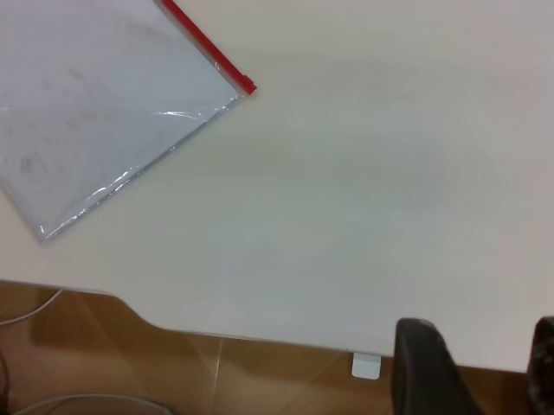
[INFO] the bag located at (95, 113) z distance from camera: 19.6 in
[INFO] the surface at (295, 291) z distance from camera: 17.6 in
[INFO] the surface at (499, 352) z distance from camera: 16.9 in
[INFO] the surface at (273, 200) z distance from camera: 18.6 in
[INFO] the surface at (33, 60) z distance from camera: 20.2 in
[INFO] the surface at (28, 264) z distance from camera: 18.2 in
